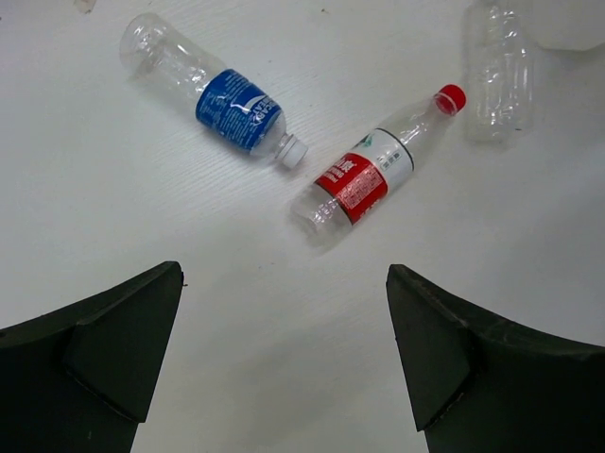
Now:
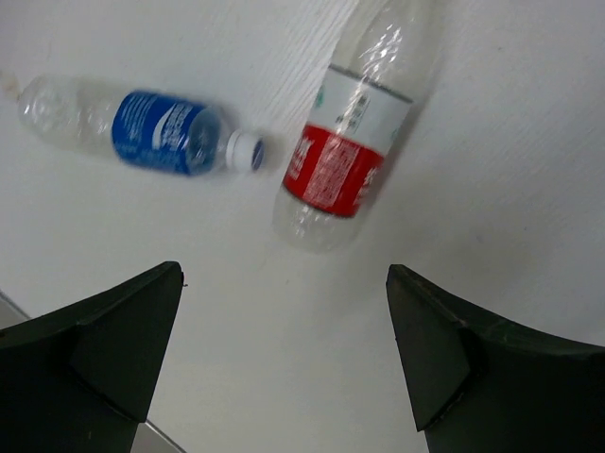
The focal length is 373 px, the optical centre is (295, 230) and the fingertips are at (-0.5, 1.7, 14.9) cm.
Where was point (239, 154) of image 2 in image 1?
[293, 152]
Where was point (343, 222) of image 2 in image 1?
[348, 225]
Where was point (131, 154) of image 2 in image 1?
[217, 107]
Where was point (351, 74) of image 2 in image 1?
[395, 137]
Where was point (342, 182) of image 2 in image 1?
[364, 197]
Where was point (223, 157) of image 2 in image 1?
[275, 149]
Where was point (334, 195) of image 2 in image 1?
[355, 203]
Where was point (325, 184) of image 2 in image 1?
[355, 192]
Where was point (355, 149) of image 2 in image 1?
[380, 180]
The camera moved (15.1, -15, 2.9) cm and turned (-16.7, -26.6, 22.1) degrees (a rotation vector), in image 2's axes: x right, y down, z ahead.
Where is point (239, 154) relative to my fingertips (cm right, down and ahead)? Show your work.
Same point in image 1: (293, 152)
Lens distortion: small
Corrected for the turn = (293, 152) rotated by (16.7, 26.6, -22.1) degrees = (424, -16)
Disparity in x = 424 − 239 = 185 px
Pixels from centre = 424 − 295 = 129 px
Depth = (focal length × move right − pixels from centre × move ahead) ÷ disparity = (373 × 15.1 − 129 × 2.9) ÷ 185 = (5632.3 − 374.1) ÷ 185 = 5258.2 ÷ 185 = 28.4 cm
Right of the camera = (x − centre x) × depth ÷ focal length = (239 − 295) × 28.4 ÷ 373 = -4.3 cm
Down from the camera = (y − centre y) × depth ÷ focal length = (154 − 230) × 28.4 ÷ 373 = -5.8 cm
Offset = (right, down, depth) − fingertips = (-4.3, -5.8, 28.4) − (-0.5, 1.7, 14.9) = (-3.8, -7.5, 13.5) cm
Would the fingertips close on that exact spot? no
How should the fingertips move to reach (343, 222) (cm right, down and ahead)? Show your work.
Same point in image 1: (348, 225)
Lens distortion: small
Corrected for the turn = (348, 225) rotated by (16.7, 26.6, -22.1) degrees = (527, 35)
Disparity in y = 35 − 222 = -187 px
Pixels from centre = 35 − 230 = -195 px
Depth = (focal length × move down − pixels from centre × move ahead) ÷ disparity = (373 × (-15) − (-195) × 2.9) ÷ (-187) = (-5595 − (-565.5)) ÷ (-187) = -5029.5 ÷ (-187) = 26.9 cm
Right of the camera = (x − centre x) × depth ÷ focal length = (343 − 295) × 26.9 ÷ 373 = 3.5 cm
Down from the camera = (y − centre y) × depth ÷ focal length = (222 − 230) × 26.9 ÷ 373 = -0.6 cm
Offset = (right, down, depth) − fingertips = (3.5, -0.6, 26.9) − (-0.5, 1.7, 14.9) = (4.0, -2.3, 12.0) cm
Would the fingertips close on that exact spot? no
